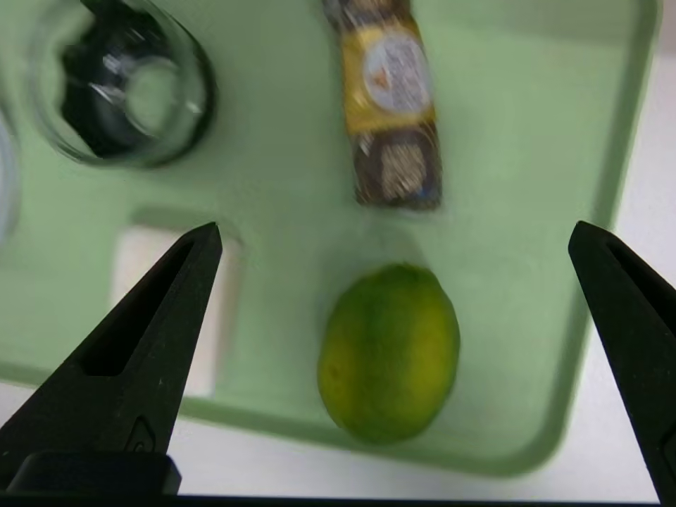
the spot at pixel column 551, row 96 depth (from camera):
220 millimeters.
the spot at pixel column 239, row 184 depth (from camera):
247 millimeters.
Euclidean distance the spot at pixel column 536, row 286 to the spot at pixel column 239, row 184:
165 millimeters.
